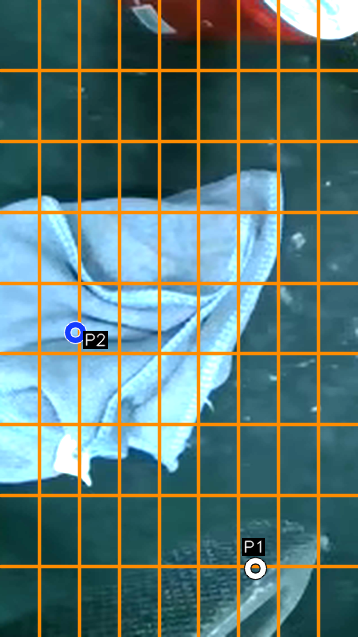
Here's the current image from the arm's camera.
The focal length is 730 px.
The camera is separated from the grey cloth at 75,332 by 13.0 inches.
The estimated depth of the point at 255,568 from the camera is 4.3 inches.
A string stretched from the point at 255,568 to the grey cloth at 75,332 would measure 9.0 inches.
